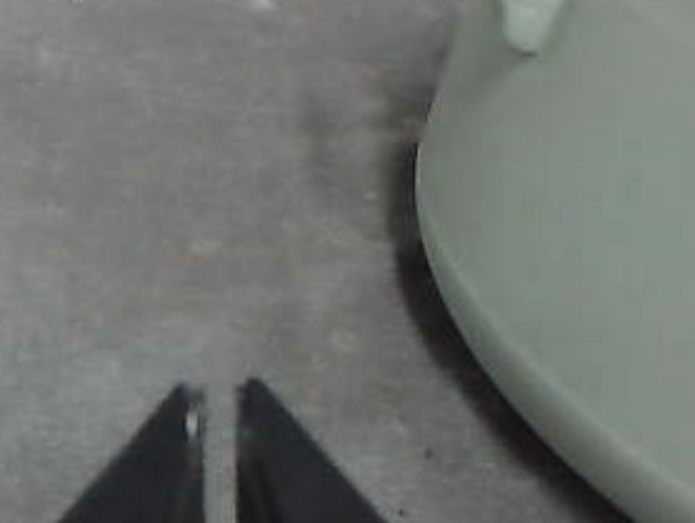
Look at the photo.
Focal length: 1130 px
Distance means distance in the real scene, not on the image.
If I drew a straight line from the spot at pixel x=436, y=36 to the spot at pixel x=278, y=469, how long would it be? Tell me briefly.

About 40.1 cm, straight-line.

Would the spot at pixel x=178, y=486 be farther from the viewpoint than the spot at pixel x=436, y=36? Answer yes or no.

no

i need the depth for the spot at pixel x=358, y=289
Tell me briefly.

It's roughly 34.0 cm from the lens.

From this vantage point, how far off is the spot at pixel x=278, y=469? Tell me briefly.

The depth is 10.7 cm.

Estimate how far the spot at pixel x=531, y=456 lies from the spot at pixel x=73, y=91 in the physical scene. Tell me briefly.

Looks like 20.1 cm.

Depth estimate for the spot at pixel x=73, y=91, please. Tell me briefly.

About 39.2 cm from the camera.

